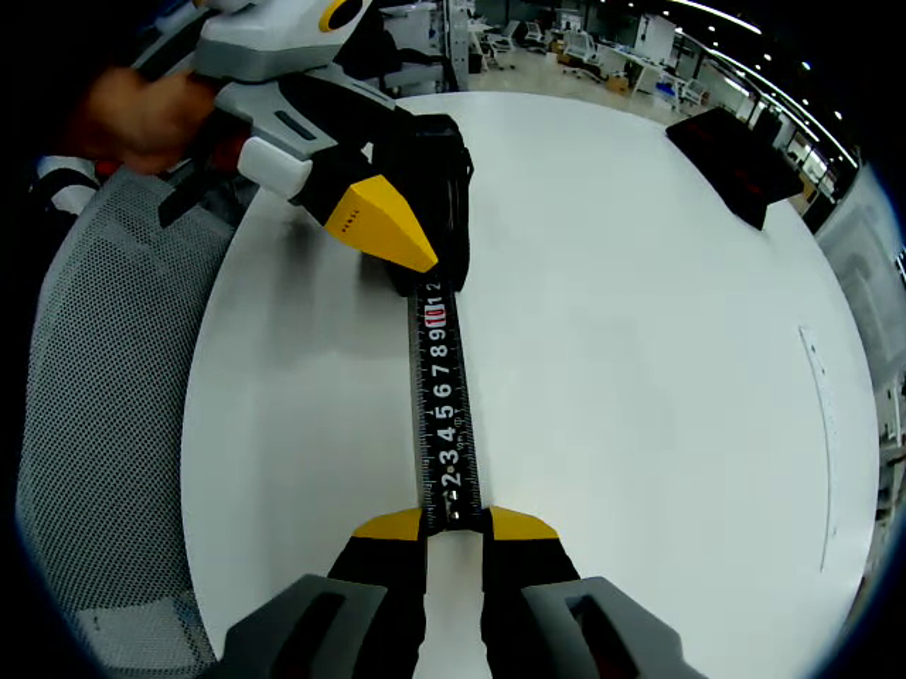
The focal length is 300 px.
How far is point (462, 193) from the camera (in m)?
0.132
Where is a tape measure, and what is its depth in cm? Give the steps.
Pixel: (445, 437)
Endpoints: (415, 406), (467, 401)
Span in pixels = √((467 − 415)² + (406 − 401)²) = 52 px
True span ≈ 2.2 cm
Distance = focal length × true span / span in pixels = 300 × 2.2 / 52 = 12.7 cm
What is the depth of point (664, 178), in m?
0.220
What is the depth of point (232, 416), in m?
0.145
